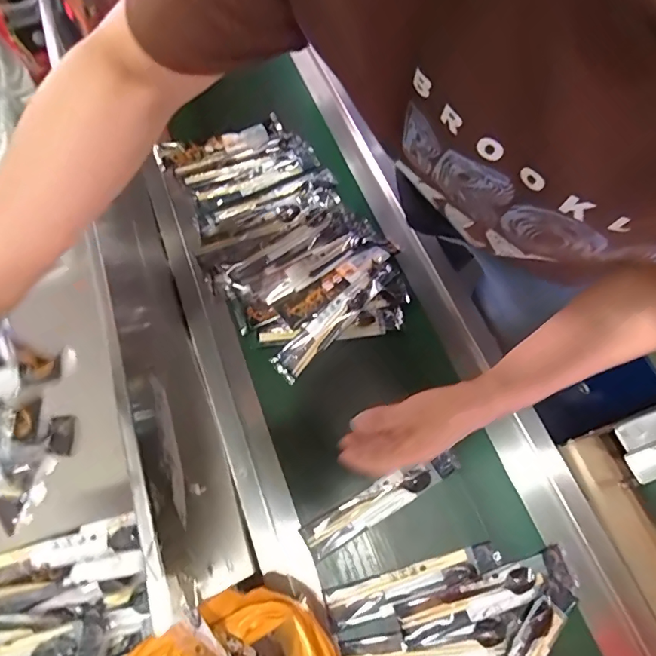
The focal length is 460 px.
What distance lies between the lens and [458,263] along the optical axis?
3.063ft

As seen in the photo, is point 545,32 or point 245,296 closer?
point 545,32

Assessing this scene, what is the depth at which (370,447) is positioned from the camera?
451 mm

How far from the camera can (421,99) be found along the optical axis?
0.299 meters

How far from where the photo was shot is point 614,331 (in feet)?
1.257

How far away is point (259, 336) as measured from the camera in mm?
739

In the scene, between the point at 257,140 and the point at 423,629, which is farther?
the point at 257,140

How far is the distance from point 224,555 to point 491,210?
542 mm

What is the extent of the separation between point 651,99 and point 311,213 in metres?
0.637

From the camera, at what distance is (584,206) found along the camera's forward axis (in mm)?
270

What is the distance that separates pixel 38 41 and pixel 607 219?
2.501ft

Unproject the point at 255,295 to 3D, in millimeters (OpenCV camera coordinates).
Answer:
(-117, -52, 740)

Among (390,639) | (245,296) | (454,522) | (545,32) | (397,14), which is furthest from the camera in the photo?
(245,296)

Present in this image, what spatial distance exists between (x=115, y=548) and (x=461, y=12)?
57.1 cm

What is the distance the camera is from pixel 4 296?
31.8cm

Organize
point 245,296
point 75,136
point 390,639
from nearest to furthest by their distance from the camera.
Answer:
point 75,136
point 390,639
point 245,296

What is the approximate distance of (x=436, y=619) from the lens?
581 mm

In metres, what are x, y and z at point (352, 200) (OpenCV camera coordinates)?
(0.044, -0.229, 0.829)

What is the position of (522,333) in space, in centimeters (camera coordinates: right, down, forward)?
(29.6, 0.9, 70.1)

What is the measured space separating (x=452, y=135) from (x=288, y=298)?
0.487 metres

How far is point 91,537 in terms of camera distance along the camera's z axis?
1.681 ft

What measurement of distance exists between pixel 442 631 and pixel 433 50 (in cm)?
62.8

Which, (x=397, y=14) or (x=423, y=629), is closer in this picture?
(x=397, y=14)
